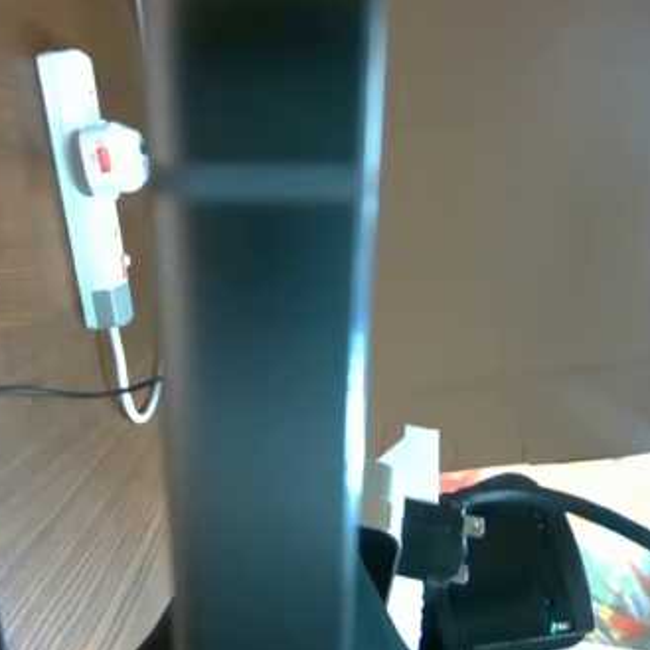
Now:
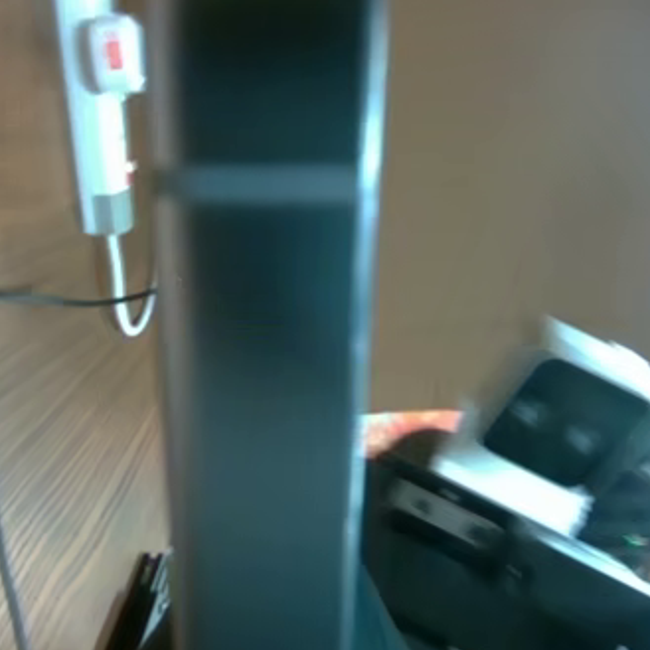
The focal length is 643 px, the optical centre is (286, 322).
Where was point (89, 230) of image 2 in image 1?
[91, 324]
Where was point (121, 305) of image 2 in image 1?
[127, 394]
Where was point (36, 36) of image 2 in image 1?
[29, 149]
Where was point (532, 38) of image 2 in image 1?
[509, 100]
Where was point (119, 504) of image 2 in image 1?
[137, 596]
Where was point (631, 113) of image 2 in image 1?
[615, 161]
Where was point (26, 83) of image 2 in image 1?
[22, 194]
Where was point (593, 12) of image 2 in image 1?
[565, 71]
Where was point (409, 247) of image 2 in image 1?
[413, 310]
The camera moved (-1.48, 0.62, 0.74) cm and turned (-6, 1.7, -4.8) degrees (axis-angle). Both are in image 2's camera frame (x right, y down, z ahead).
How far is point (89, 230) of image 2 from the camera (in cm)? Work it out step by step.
In image 1: (91, 324)
Lens distortion: small
Corrected for the turn = (91, 324) rotated by (6, -1.7, 4.8) degrees = (72, 239)
Disparity in x = 72 - 89 = -17 px
Pixels from centre = 72 - 286 = -214 px
Depth = (focal length * move right - pixels from centre * move ahead) / disparity = (643 * (-1.48) - (-214) * 0.74) / (-17) = (-951.64 - (-158.36)) / (-17) = -793.28 / (-17) = 46.7 cm
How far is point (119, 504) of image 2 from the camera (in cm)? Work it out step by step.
In image 1: (137, 596)
Lens distortion: small
Corrected for the turn = (137, 596) rotated by (6, -1.7, 4.8) degrees = (104, 508)
Disparity in x = 104 - 119 = -15 px
Pixels from centre = 104 - 286 = -182 px
Depth = (focal length * move right - pixels from centre * move ahead) / disparity = (643 * (-1.48) - (-182) * 0.74) / (-15) = (-951.64 - (-134.68)) / (-15) = -816.96 / (-15) = 54.5 cm
